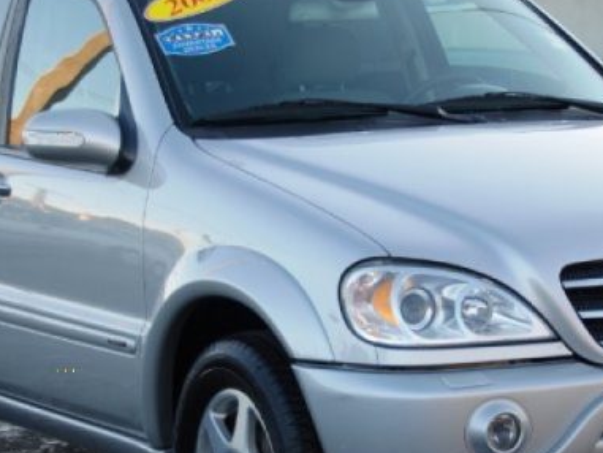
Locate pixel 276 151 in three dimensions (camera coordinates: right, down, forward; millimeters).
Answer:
(-68, -203, 5449)

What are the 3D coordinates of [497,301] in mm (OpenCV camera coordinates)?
(465, 178, 4749)

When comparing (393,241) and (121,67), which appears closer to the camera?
(393,241)

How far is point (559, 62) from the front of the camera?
21.3 feet

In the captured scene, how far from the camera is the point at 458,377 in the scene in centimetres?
466

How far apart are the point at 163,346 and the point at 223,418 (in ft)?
1.09

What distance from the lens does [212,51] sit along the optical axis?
5.95 m

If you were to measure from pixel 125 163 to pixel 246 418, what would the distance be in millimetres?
942

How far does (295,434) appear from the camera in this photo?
16.0 feet

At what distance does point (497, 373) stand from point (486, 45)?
203cm

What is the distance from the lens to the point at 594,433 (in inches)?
183

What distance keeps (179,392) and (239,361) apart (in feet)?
1.91

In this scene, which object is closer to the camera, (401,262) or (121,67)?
(401,262)

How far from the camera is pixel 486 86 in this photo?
6168mm

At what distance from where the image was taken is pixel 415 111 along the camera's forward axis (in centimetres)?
588

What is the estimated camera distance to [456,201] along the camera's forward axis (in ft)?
16.4

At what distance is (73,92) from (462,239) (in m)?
1.82

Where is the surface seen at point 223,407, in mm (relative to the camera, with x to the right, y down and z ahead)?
(-203, 475, 5264)

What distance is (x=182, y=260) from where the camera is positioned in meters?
5.36

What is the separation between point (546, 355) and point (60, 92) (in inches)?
85.7

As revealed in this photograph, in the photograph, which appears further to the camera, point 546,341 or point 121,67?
point 121,67
